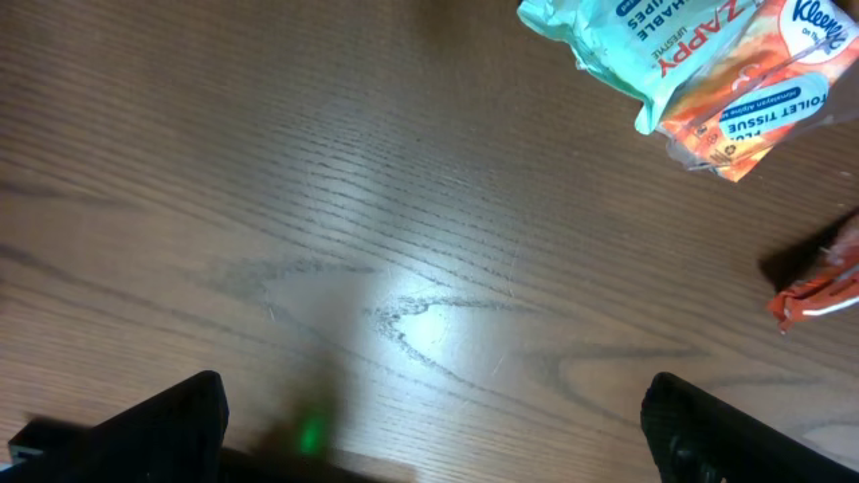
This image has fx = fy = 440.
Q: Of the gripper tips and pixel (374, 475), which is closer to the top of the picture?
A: the gripper tips
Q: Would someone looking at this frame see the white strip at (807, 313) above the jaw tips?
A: yes
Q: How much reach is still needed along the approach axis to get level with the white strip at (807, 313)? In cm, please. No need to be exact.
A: 14 centimeters
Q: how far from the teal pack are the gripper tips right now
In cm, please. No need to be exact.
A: 16 centimeters
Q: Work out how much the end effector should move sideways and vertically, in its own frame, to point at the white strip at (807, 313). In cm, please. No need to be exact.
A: right by 22 centimeters, then down by 8 centimeters
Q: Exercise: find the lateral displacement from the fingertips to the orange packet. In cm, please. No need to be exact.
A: right by 13 centimeters
